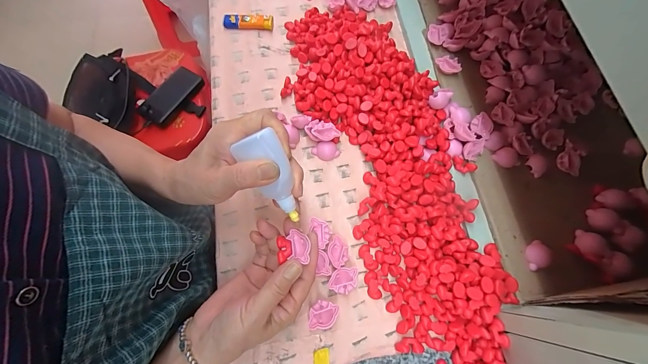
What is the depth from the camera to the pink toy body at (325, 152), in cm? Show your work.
Opposite edges: (311, 151), (340, 151)
Physical size across the view ≈ 4.0 cm
Apparent size = 340 - 311 = 29 px
Focal length ≈ 280 px
Depth = focal length · physical size / apparent size = 280 · 4.0 / 29 = 38.6 cm
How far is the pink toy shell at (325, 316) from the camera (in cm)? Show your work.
Opposite edges: (308, 313), (338, 313)
Physical size across the view ≈ 3.3 cm
Apparent size = 338 - 308 = 30 px
Depth = focal length · physical size / apparent size = 280 · 3.3 / 30 = 30.8 cm
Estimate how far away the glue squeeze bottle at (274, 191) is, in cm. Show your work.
Opposite edges: (251, 135), (294, 222)
Physical size across the view ≈ 8.9 cm
Apparent size = √((294 - 251)² + (222 - 135)²) = 97 px
Depth = focal length · physical size / apparent size = 280 · 8.9 / 97 = 25.7 cm
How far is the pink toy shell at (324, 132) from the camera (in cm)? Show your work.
Opposite edges: (305, 131), (340, 131)
Physical size across the view ≈ 4.7 cm
Apparent size = 340 - 305 = 35 px
Depth = focal length · physical size / apparent size = 280 · 4.7 / 35 = 37.6 cm
